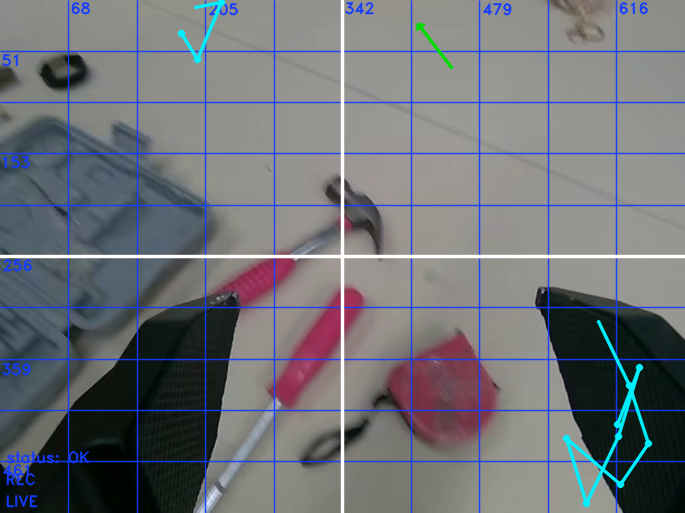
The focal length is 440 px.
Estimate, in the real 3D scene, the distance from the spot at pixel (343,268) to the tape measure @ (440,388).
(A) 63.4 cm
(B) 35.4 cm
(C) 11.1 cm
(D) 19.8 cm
C
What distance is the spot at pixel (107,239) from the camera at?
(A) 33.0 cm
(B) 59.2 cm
A
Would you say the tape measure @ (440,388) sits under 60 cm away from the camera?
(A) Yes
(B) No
A
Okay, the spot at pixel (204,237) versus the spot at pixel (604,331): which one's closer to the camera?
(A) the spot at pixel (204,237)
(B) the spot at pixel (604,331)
B
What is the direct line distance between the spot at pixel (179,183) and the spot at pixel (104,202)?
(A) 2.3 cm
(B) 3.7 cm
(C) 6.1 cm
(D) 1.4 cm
C
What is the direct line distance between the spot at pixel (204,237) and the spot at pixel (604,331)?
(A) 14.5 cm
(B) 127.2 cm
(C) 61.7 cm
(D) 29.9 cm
D
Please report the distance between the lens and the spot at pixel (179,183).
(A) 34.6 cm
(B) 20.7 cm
A
